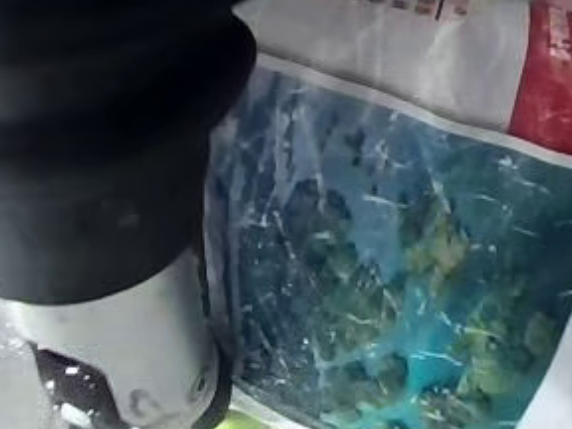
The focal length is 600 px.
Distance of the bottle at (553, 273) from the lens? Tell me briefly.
63 mm.
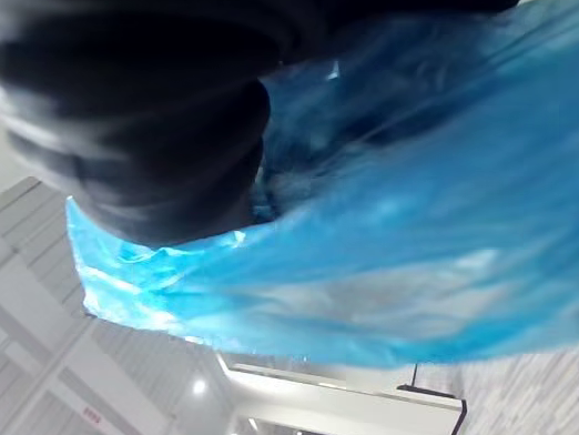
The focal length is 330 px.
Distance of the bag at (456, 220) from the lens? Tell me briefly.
85 mm.
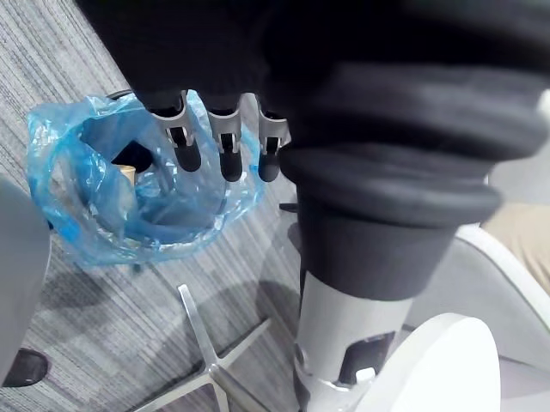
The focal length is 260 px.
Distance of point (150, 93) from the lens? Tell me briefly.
88 mm.
